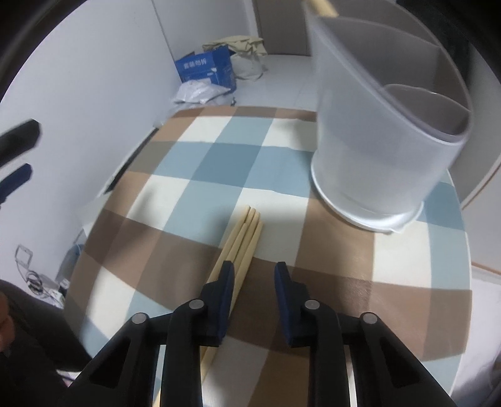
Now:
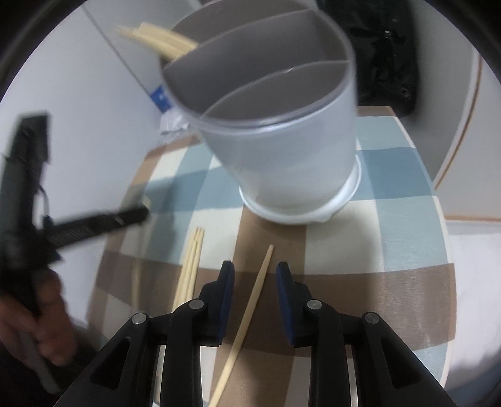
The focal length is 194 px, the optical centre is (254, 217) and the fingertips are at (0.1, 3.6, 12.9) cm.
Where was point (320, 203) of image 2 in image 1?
[392, 214]
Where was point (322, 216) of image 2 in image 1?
[390, 227]
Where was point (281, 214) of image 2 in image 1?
[355, 213]
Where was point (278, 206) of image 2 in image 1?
[358, 202]
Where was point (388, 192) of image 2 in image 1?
[435, 219]
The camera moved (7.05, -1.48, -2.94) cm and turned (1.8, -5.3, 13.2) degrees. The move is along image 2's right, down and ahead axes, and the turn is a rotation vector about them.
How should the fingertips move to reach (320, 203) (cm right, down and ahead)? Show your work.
In image 1: (392, 214)
Lens distortion: too large to triangulate
Depth ≈ 14.1 cm
Right of the camera ≈ 5.0 cm
Down from the camera ≈ -1.0 cm
From the fingertips = (right, down, depth) − fingertips = (5.0, -1.0, 14.1) − (0.1, 3.6, 12.9) = (4.9, -4.6, 1.2) cm
Would the fingertips close on that exact spot? no
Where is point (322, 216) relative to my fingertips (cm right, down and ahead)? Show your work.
In image 1: (390, 227)
Lens distortion: too large to triangulate
Depth ≈ 14.8 cm
Right of the camera ≈ 5.4 cm
Down from the camera ≈ -0.1 cm
From the fingertips = (right, down, depth) − fingertips = (5.4, -0.1, 14.8) − (0.1, 3.6, 12.9) = (5.3, -3.7, 1.9) cm
Would the fingertips close on that exact spot? no
